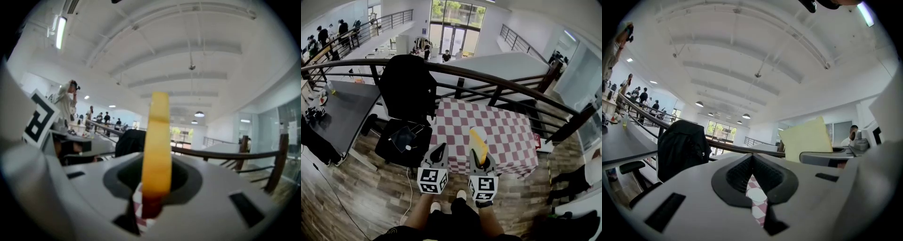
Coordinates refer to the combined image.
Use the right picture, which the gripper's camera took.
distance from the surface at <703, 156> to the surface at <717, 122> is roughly 6.2 m
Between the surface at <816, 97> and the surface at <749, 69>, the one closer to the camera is the surface at <816, 97>.
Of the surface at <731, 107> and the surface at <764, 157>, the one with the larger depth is the surface at <731, 107>.
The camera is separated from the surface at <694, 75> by 3.0 m.
